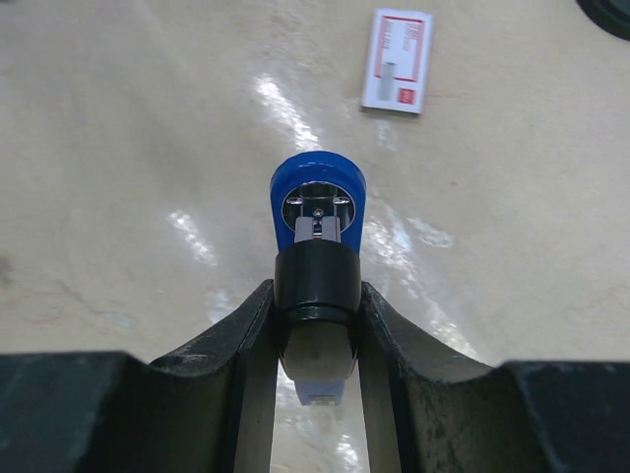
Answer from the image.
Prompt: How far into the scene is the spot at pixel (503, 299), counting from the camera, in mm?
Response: Approximately 254 mm

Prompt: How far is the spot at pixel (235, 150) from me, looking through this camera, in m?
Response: Approximately 0.268 m

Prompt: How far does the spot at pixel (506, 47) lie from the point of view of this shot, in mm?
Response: Approximately 262 mm

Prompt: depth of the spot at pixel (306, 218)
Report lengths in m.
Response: Approximately 0.138 m

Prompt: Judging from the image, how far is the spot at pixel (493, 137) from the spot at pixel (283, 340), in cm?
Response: Approximately 23.1 cm

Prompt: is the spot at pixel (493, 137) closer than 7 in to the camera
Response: No

